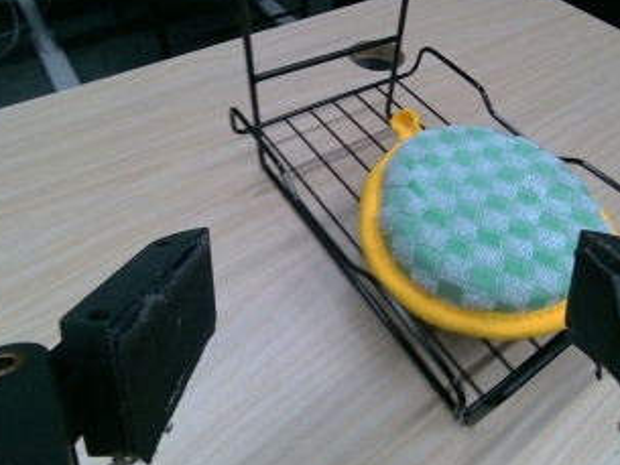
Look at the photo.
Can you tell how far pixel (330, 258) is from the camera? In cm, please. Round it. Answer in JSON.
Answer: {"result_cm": 25}
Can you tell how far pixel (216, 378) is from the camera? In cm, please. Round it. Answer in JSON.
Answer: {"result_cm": 21}
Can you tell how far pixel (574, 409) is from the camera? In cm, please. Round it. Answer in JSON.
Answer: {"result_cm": 20}
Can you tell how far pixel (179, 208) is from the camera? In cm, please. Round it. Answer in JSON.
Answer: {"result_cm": 28}
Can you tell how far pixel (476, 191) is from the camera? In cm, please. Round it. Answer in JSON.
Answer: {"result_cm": 19}
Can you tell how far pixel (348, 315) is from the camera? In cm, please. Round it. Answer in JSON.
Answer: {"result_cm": 23}
